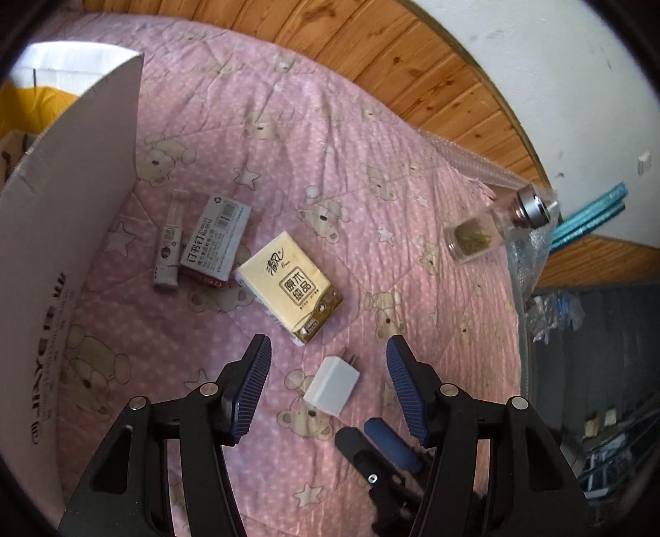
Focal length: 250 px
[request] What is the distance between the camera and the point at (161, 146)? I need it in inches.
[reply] 7.1 inches.
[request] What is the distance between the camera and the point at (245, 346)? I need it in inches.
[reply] 7.0 inches.
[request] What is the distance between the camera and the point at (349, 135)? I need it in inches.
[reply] 13.5 inches.
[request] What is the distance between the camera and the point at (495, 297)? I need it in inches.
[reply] 18.2 inches.
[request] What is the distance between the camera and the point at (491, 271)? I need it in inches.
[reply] 19.3 inches.
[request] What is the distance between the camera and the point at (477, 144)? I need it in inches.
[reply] 19.6 inches.
